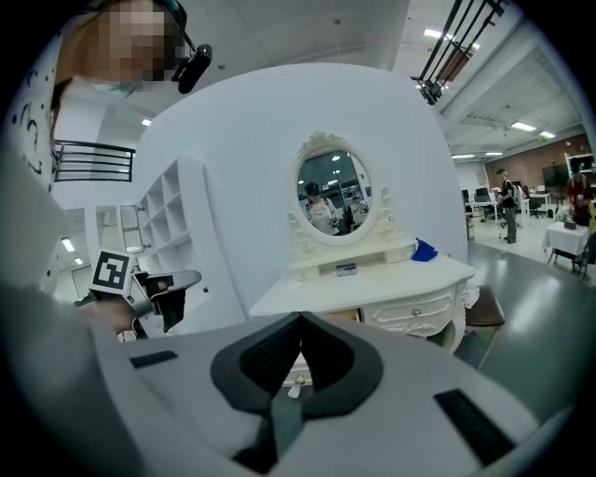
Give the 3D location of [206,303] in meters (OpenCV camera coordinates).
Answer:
(-0.673, 0.439, 0.850)

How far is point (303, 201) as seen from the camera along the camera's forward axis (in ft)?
2.869

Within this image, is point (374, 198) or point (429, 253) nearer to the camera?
point (429, 253)

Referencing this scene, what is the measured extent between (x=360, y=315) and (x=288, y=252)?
603mm

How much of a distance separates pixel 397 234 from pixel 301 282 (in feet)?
2.073

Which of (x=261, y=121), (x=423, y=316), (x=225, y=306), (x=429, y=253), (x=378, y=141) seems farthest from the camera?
(x=225, y=306)

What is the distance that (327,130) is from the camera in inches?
29.53

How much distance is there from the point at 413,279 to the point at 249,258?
40.52 inches

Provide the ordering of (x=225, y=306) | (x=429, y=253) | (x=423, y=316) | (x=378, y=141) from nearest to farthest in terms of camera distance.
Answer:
(x=423, y=316), (x=429, y=253), (x=378, y=141), (x=225, y=306)

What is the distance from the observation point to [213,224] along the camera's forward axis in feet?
3.542

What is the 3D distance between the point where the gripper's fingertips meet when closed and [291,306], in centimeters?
50.7

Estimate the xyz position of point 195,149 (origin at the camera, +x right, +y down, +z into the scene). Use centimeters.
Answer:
(-103.7, -91.1, 104.5)

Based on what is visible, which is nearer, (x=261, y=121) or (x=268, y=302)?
(x=268, y=302)

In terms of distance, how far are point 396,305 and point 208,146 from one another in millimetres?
1713

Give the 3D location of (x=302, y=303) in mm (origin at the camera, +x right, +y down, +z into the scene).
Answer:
(7, 260, 568)

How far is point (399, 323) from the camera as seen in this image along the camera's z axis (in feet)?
1.446

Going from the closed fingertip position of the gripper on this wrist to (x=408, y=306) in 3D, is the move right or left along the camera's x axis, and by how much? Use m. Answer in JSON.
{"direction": "right", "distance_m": 0.398}

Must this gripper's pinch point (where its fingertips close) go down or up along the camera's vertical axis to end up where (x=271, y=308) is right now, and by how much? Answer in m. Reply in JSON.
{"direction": "down", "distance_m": 0.243}

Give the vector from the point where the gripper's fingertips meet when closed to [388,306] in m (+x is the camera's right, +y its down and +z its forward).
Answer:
(0.327, 0.183, 0.329)

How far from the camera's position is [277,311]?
0.547m

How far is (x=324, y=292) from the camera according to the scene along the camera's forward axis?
611 millimetres

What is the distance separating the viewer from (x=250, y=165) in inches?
36.29

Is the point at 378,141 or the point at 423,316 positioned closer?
the point at 423,316

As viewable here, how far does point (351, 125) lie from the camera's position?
0.707 meters

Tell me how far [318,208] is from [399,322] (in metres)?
0.732

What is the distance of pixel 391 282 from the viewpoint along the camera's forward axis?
50.7 centimetres

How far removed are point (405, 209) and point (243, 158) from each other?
1160mm
